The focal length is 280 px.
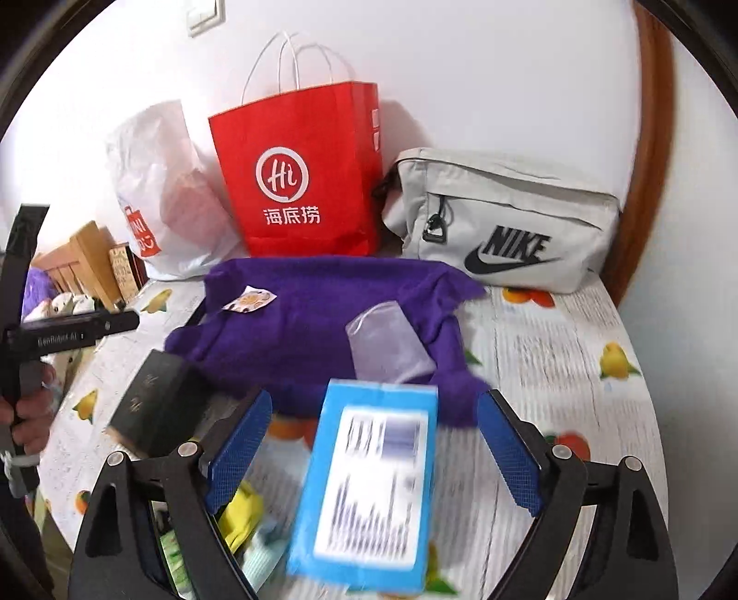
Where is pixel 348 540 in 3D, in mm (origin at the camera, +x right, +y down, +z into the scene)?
(-16, 143, 137)

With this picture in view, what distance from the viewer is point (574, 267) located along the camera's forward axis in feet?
1.09

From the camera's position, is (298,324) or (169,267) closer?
(298,324)

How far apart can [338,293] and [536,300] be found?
0.28 meters

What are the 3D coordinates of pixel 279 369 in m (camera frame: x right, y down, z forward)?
(-0.106, 0.061, 0.299)

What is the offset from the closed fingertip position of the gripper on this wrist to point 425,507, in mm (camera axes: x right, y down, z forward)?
(32, 89, 22)

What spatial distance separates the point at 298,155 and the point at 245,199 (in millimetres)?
125

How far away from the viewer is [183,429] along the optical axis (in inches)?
8.98

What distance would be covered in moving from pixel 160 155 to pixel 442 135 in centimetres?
44.5

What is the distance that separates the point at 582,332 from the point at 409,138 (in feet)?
1.29

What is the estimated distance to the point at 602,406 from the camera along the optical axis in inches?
9.18

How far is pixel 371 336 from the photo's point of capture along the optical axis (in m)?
0.31

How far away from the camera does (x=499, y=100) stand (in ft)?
1.06

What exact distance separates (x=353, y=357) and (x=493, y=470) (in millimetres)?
186

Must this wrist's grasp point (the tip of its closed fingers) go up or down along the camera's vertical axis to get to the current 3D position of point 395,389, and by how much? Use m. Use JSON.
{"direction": "down", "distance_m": 0.022}

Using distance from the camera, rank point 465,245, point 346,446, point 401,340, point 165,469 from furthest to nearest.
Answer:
point 465,245 → point 401,340 → point 346,446 → point 165,469

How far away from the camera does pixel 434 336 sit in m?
0.30

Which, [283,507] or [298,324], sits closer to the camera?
[283,507]

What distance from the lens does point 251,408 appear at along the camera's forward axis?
93 millimetres

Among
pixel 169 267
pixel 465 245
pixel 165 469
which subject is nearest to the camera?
pixel 165 469

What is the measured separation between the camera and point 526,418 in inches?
9.57

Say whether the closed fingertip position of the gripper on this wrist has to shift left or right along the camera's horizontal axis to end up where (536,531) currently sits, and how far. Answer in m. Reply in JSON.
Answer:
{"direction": "right", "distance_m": 0.036}

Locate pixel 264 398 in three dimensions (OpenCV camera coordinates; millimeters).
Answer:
(-44, 34, 104)

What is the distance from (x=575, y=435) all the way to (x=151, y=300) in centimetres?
69.0

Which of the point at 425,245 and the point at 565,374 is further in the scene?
the point at 425,245

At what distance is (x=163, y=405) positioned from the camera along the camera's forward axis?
0.21 metres

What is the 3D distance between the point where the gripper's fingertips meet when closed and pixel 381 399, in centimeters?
8.6
